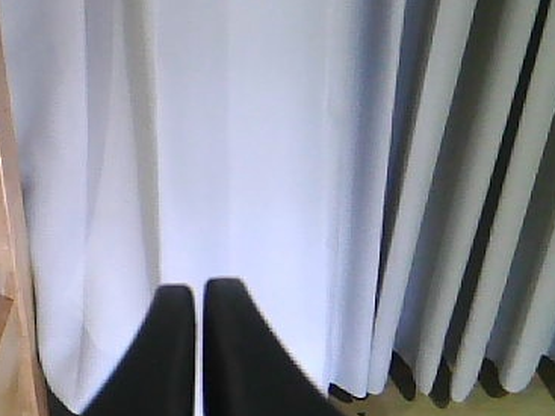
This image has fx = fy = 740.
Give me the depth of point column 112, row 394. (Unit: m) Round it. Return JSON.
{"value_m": 0.09}
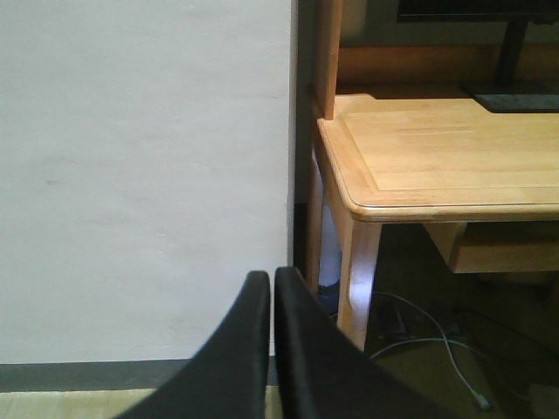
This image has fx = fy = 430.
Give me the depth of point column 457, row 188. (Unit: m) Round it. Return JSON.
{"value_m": 0.56}
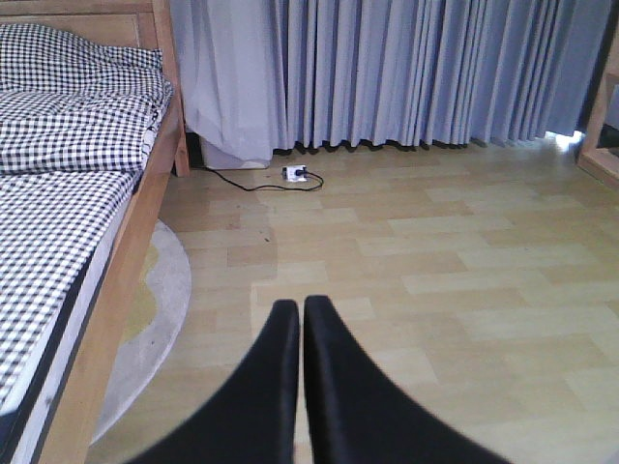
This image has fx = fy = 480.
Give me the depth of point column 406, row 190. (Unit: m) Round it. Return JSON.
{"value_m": 2.09}
